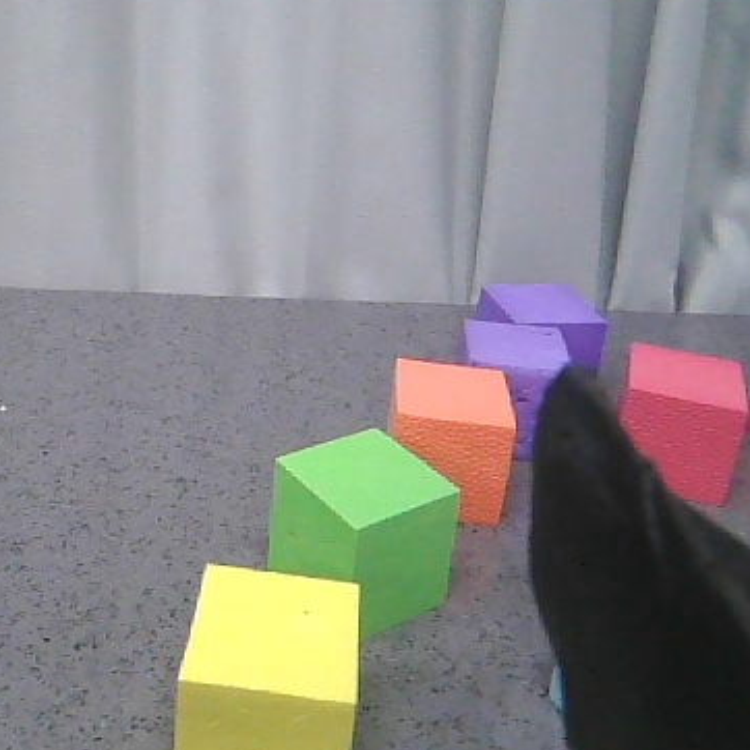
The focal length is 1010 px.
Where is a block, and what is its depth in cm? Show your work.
Position in the image: (268, 670)
Endpoints: (179, 688), (357, 698)
Apparent span = sqrt((357 - 179)^2 + (698 - 688)^2) = 178 px
Real span: about 5.9 cm
Depth = focal length * real span / apparent span = 1010 * 5.9 / 178 = 33.5 cm
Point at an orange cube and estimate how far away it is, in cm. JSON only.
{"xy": [452, 415], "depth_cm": 51.5}
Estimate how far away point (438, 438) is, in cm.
51.5
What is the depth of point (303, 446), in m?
0.595
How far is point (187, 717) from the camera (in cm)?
34.6
